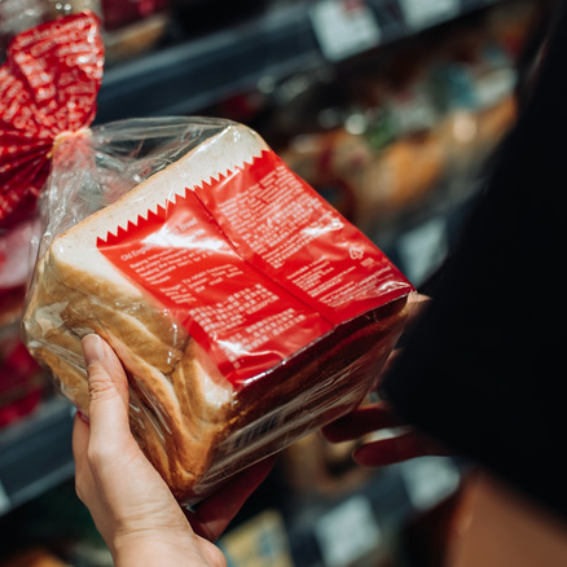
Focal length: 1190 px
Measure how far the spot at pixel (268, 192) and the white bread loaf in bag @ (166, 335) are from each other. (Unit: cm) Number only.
9.9

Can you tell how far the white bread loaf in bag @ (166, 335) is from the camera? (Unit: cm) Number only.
52.6

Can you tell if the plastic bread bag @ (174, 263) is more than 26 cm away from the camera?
Yes.

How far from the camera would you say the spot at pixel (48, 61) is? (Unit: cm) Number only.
61.3

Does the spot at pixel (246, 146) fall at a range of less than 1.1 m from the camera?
Yes.

